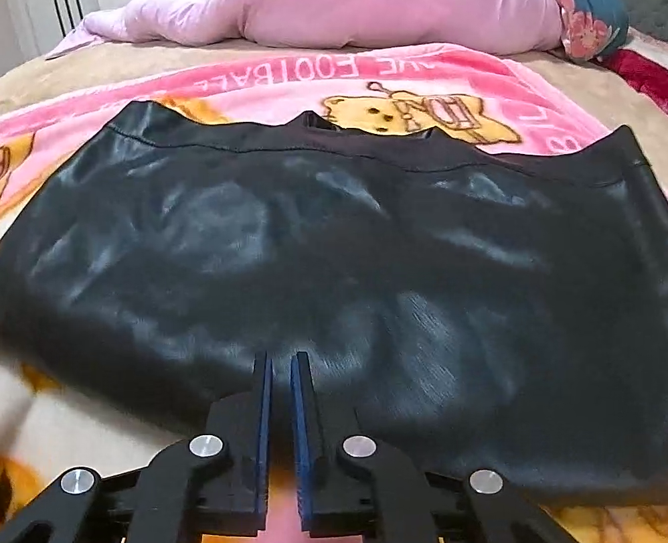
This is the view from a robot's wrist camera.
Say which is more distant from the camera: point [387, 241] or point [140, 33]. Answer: point [140, 33]
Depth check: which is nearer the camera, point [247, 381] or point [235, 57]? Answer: point [247, 381]
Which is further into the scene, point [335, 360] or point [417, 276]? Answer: point [417, 276]
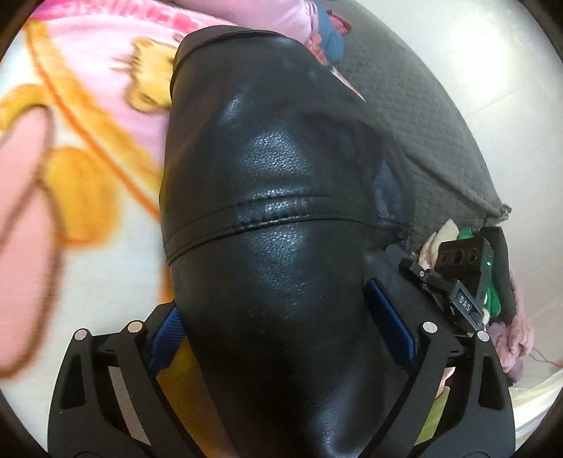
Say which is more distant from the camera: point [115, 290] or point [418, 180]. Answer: point [418, 180]
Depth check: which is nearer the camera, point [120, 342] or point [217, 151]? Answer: point [120, 342]
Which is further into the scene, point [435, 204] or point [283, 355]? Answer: point [435, 204]
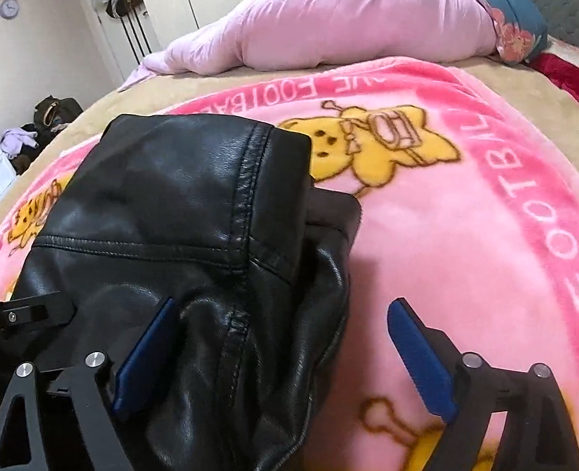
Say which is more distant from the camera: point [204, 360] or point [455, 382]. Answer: point [204, 360]
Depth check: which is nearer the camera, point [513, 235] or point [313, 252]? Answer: point [313, 252]
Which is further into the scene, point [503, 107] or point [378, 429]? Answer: point [503, 107]
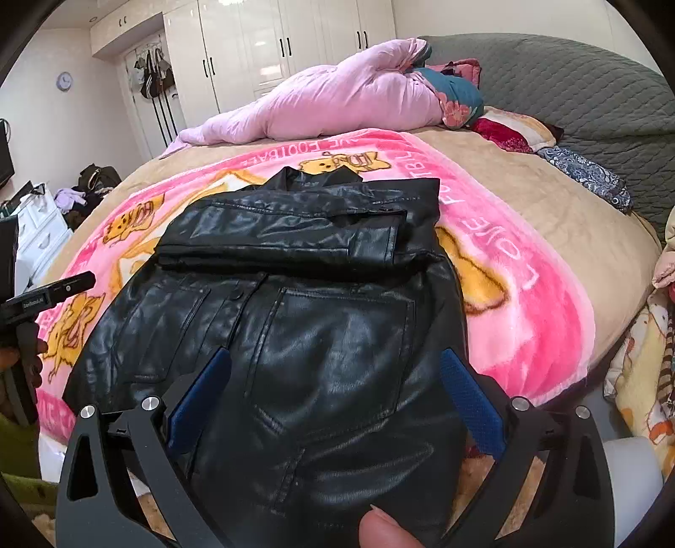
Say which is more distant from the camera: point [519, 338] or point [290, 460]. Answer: point [519, 338]
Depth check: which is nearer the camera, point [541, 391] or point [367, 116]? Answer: point [541, 391]
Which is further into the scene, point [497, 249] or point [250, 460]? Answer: point [497, 249]
